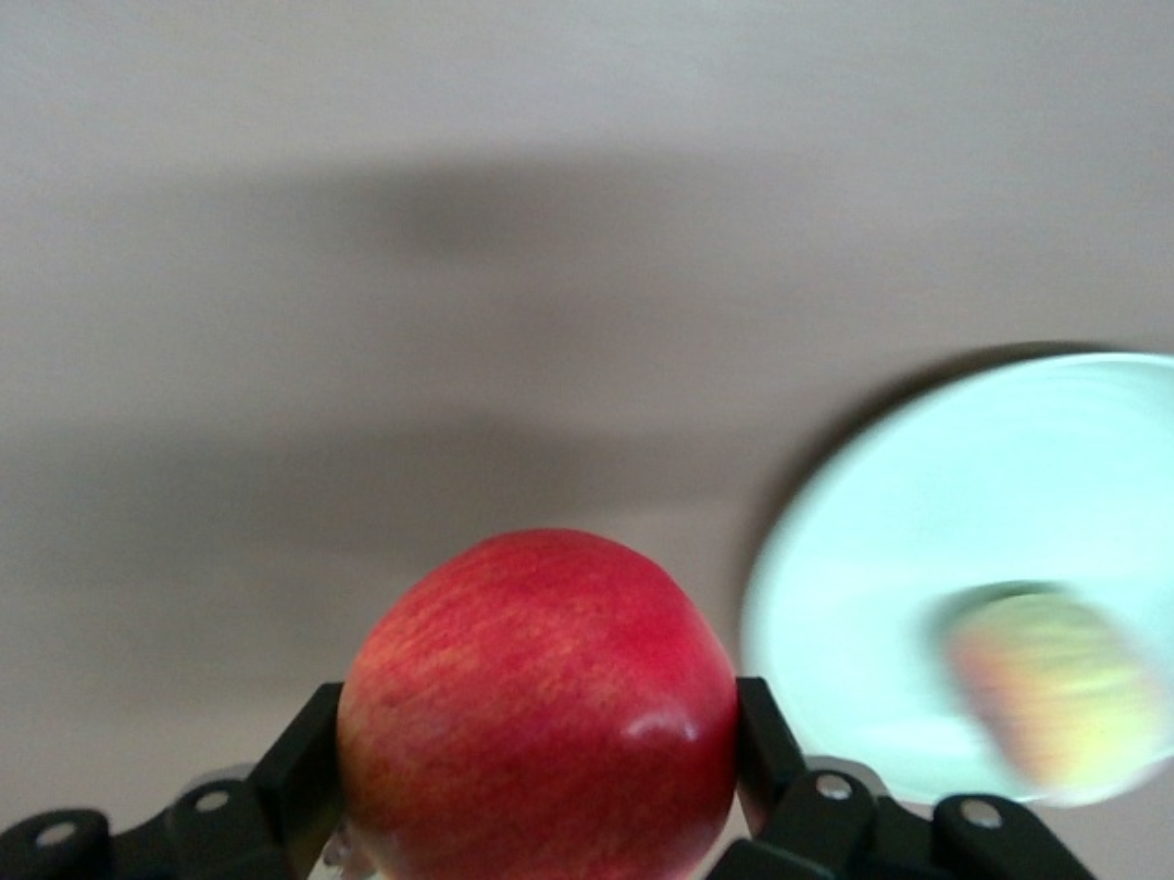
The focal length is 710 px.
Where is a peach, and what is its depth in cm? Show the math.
Position in the image: (1053, 708)
Edges: (990, 736), (1125, 644)
Size in the image = sqrt((1125 - 990)^2 + (736 - 644)^2) = 163 px
Actual size ≈ 6.2 cm
Distance from the camera = focal length * actual size / size in the image = 710 * 6.2 / 163 = 27.0 cm
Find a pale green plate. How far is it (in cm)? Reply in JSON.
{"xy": [916, 550], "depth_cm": 30.1}
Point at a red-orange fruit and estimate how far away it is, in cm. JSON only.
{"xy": [538, 697], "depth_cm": 11.9}
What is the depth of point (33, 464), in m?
0.296
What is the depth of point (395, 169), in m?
0.242
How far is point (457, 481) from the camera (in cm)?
29.6
